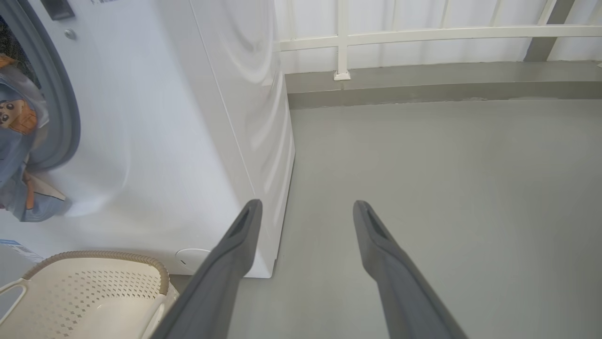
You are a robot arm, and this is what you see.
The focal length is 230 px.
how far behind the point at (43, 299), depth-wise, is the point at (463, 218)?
129mm

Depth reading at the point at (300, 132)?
893mm

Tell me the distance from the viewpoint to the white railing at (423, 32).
928mm

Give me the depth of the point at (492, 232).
489mm

